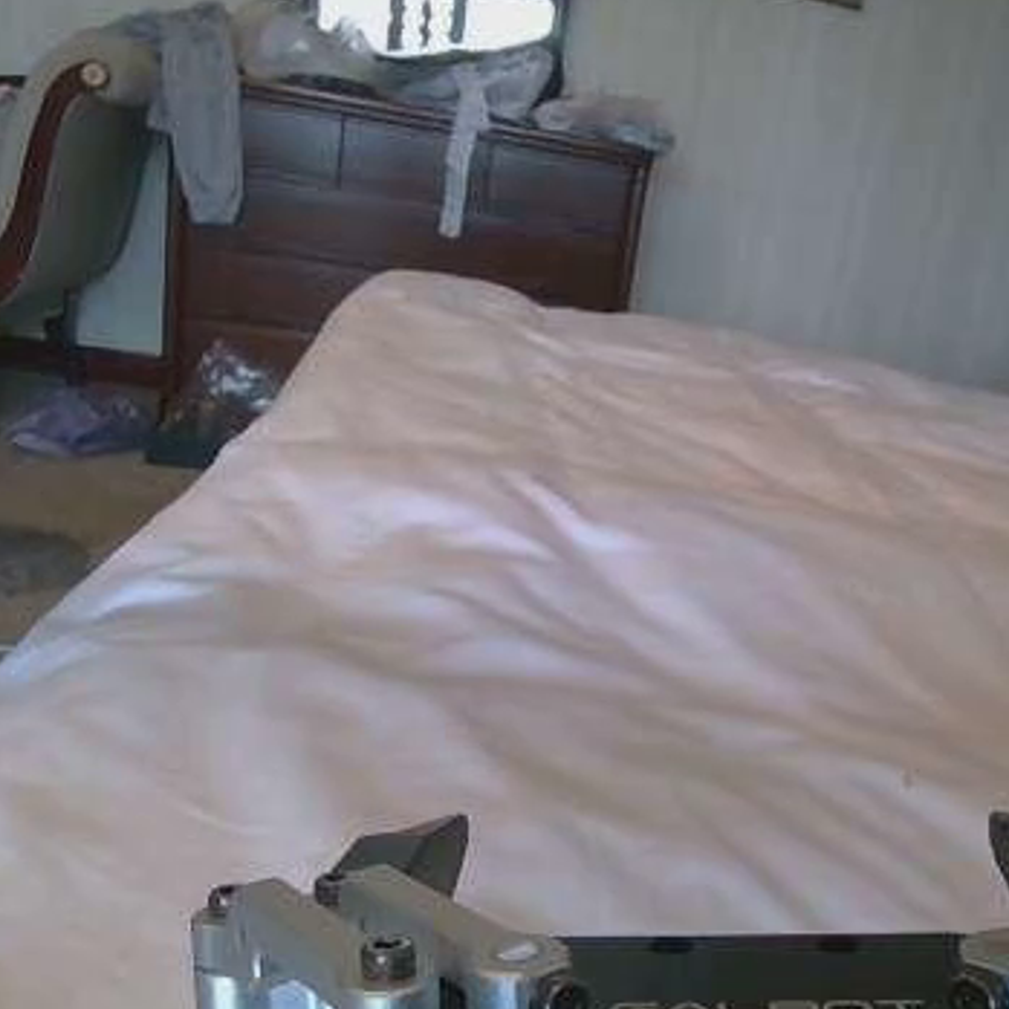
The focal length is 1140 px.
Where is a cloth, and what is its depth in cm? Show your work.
Location: (198, 96)
Edge pixels: (155, 129), (239, 97)
Apparent size = √((239 − 155)² + (129 − 97)²) = 90 px
Physical size ≈ 20.6 cm
Distance = focal length × physical size ÷ apparent size = 1140 × 20.6 ÷ 90 = 260.9 cm
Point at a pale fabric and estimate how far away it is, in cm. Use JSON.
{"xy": [727, 617], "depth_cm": 54.2}
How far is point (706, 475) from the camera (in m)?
0.795
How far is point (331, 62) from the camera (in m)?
2.756
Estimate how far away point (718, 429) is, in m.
0.942
